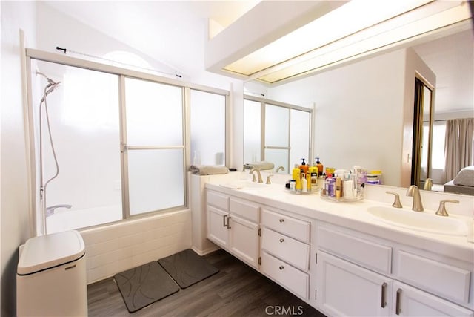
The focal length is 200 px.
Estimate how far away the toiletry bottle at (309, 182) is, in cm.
178.6
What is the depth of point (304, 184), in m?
1.78
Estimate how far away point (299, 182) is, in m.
1.79
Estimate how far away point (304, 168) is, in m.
1.83
